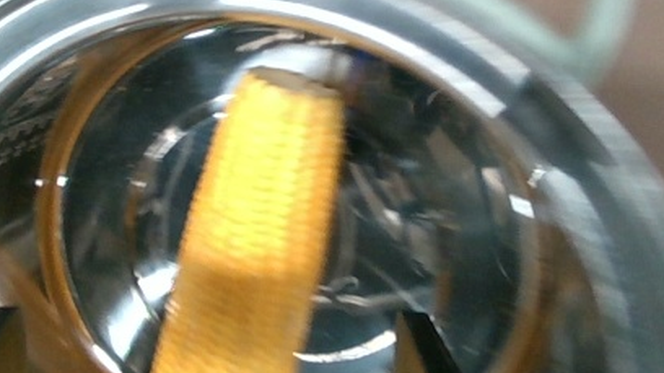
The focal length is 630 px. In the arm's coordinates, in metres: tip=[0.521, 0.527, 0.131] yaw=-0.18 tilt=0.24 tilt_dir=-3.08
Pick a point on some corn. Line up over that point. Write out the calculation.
Corn: pixel (254, 241)
Going straight down, the gripper lands at: (233, 295)
Offset right in the image ≈ 0.005 m
Offset up in the image ≈ 0.015 m
Image right, in the arm's axes = (cos(yaw), sin(yaw)) = (cos(-0.18), sin(-0.18)) = (0.984, -0.179)
Image up, in the arm's axes = (-sin(yaw), cos(yaw)) = (0.179, 0.984)
Move = offset right × image right + offset up × image up = 0.005 × (0.984, -0.179) + 0.015 × (0.179, 0.984) = (0.008, 0.014) m
Goal = tip + move = (0.521, 0.527) + (0.008, 0.014) = (0.529, 0.541) m
Length of the move = √(0.008² + 0.014²) = 0.016 m
Lined up already (within 0.02 m)? 0.016 < 0.02, so yes
